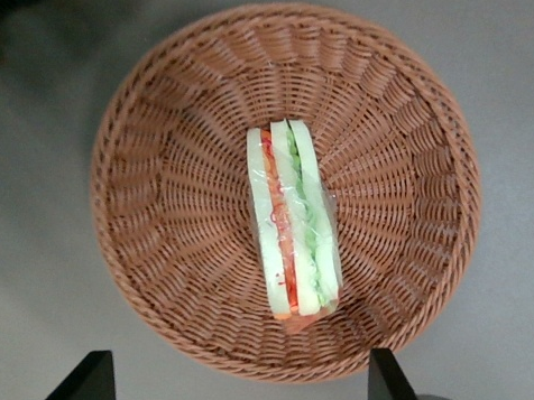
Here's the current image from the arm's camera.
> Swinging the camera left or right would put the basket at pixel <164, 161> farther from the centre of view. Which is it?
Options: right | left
right
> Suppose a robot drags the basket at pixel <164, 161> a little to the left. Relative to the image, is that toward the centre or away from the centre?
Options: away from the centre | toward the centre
away from the centre
